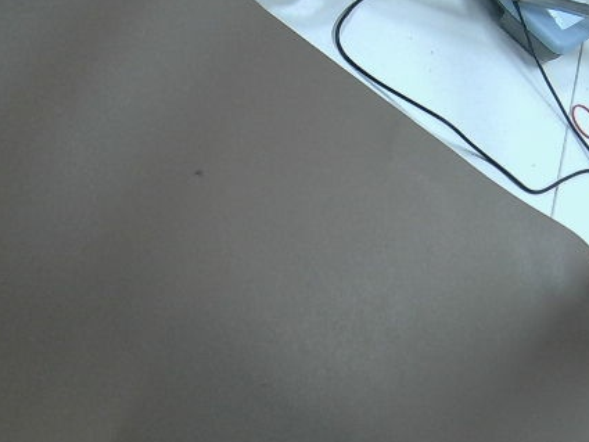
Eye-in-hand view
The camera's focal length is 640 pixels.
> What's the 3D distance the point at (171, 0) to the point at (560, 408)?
Approx. 29.0 centimetres
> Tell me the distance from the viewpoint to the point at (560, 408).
Approx. 33.3 centimetres
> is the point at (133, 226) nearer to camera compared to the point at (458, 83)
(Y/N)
Y
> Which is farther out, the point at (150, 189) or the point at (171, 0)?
The point at (171, 0)
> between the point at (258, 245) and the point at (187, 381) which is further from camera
The point at (258, 245)
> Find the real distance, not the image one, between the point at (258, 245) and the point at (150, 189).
Approx. 5.3 centimetres
